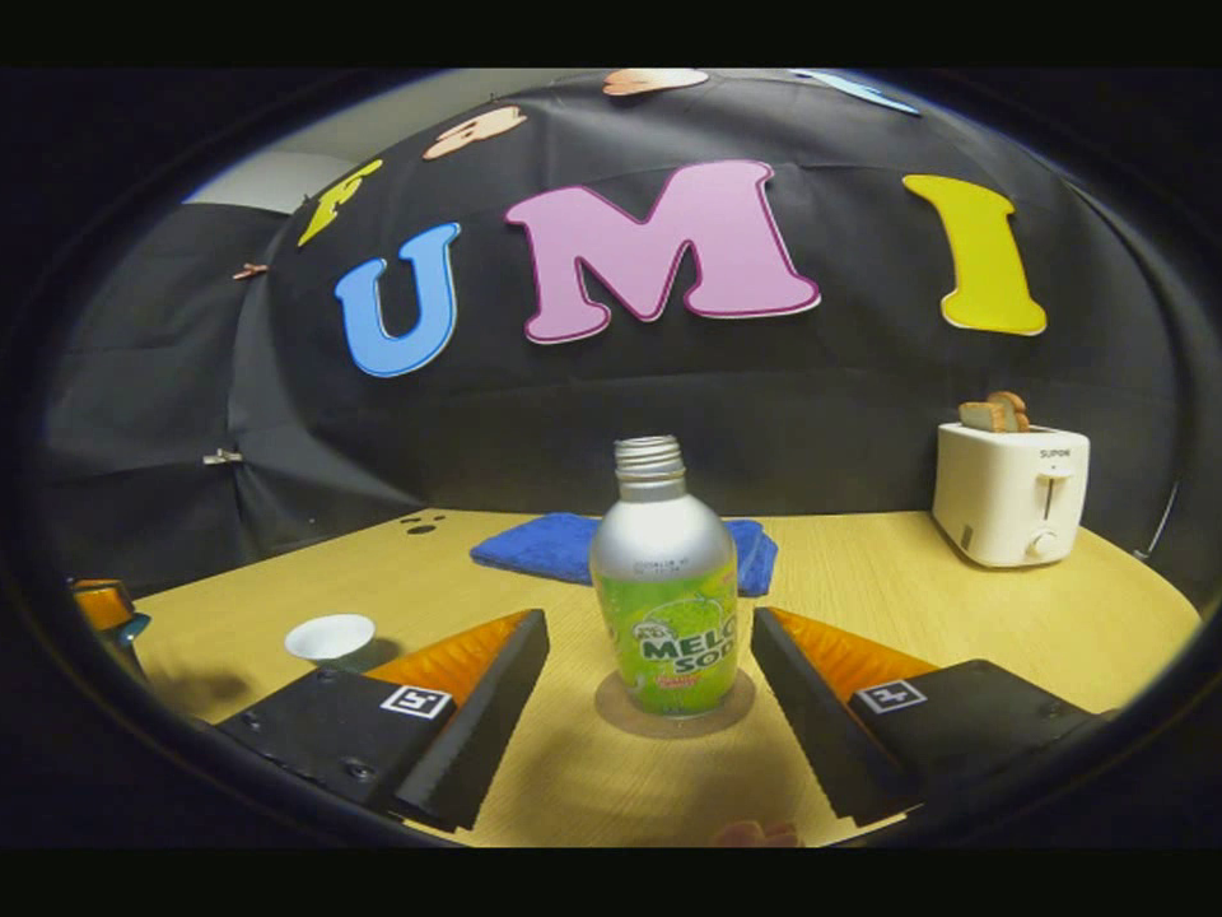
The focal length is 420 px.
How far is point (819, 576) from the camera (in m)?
0.37
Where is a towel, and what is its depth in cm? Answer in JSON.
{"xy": [537, 549], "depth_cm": 48.2}
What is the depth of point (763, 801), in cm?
14.2
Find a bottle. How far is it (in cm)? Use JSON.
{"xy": [662, 558], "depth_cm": 17.8}
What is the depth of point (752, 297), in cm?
46.8
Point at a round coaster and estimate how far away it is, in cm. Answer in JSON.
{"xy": [657, 727], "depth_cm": 20.9}
